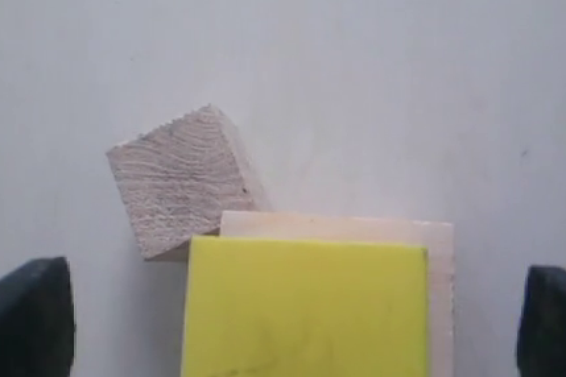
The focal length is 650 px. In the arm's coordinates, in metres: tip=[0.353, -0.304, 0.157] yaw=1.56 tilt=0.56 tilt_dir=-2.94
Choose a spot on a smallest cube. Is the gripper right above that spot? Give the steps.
Smallest cube: at (184, 173)
Spot straight below the gripper: (323, 298)
Gap right in the picture ≈ -0.063 m
Gap up in the picture ≈ 0.043 m
Picture right, in the arm's axes = (cos(yaw), sin(yaw)) = (cos(1.56), sin(1.56)) = (0.011, 1.000)
Picture up, in the arm's axes = (-sin(yaw), cos(yaw)) = (-1.000, 0.011)
Move = gap right × picture right + gap up × picture up = -0.063 × (0.011, 1.000) + 0.043 × (-1.000, 0.011) = (-0.044, -0.063) m
Goal = tip + move = (0.353, -0.304) + (-0.044, -0.063) = (0.309, -0.367) m
Distance to move = √((-0.044)² + (-0.063)²) = 0.077 m
Lined up (within 0.02 m)? 0.077 ≥ 0.02, so no
